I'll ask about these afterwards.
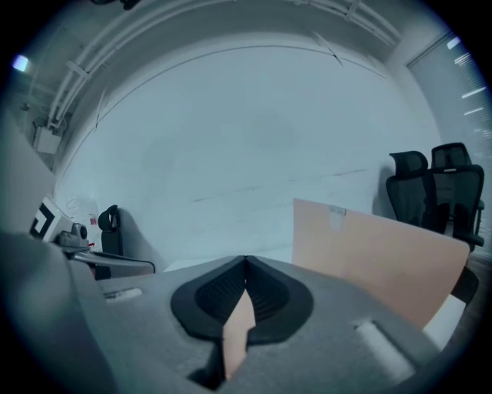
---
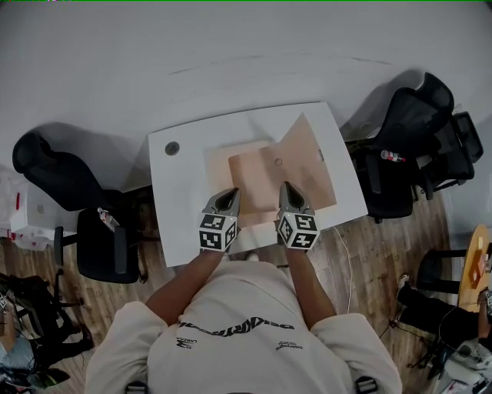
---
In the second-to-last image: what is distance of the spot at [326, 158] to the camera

51.2cm

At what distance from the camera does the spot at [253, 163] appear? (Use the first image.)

52.6cm

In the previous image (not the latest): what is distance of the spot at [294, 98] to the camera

50.6cm

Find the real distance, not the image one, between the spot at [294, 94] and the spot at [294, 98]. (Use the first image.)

3.8cm

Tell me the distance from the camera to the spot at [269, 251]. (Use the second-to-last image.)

52.3cm

